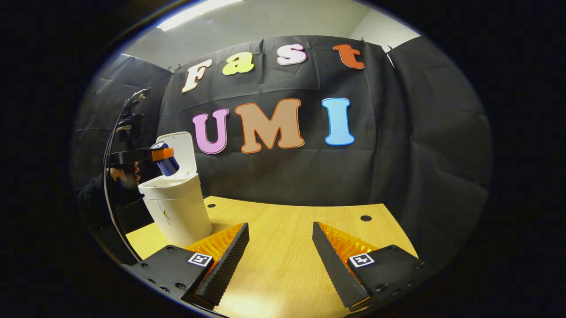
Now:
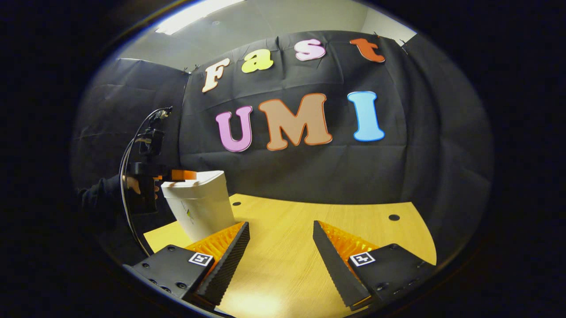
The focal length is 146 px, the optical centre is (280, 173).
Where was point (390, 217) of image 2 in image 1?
[362, 218]
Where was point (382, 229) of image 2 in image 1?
[354, 230]
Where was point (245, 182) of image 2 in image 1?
[219, 184]
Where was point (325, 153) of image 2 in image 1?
[297, 156]
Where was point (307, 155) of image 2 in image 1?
[280, 158]
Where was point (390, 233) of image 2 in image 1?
[362, 233]
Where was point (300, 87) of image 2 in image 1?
[277, 91]
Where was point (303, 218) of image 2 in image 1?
[276, 219]
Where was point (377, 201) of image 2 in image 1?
[348, 202]
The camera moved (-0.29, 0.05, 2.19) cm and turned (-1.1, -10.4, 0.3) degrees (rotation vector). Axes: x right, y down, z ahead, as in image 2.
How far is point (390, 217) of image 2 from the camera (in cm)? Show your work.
Match in image 1: (362, 218)
Lens distortion: too large to triangulate
Estimated depth ≈ 42.7 cm
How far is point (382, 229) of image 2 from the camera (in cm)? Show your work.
Match in image 1: (354, 230)
Lens distortion: too large to triangulate
Estimated depth ≈ 37.2 cm
